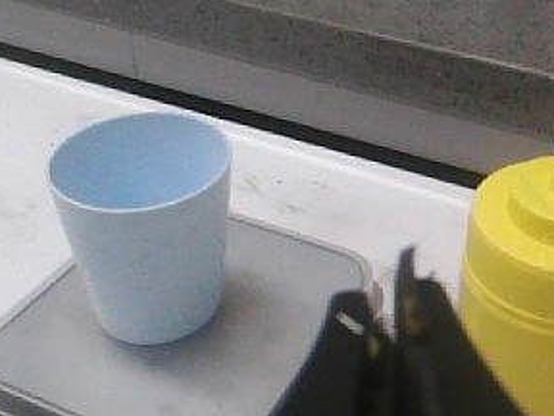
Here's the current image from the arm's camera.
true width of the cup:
66 mm
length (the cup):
103 mm
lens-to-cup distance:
377 mm
